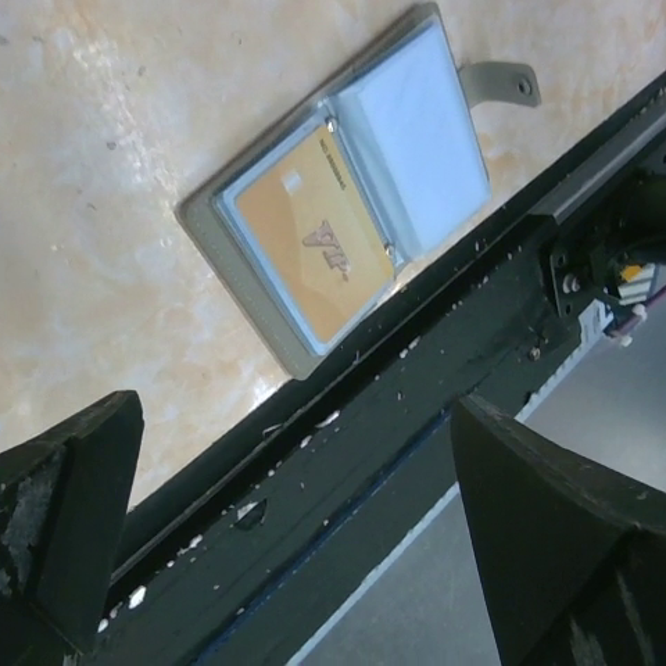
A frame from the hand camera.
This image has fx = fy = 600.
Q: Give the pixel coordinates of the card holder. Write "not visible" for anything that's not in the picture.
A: (346,208)
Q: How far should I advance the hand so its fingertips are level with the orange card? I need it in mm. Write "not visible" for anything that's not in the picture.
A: 120
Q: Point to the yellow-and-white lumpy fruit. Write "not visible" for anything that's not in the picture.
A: not visible
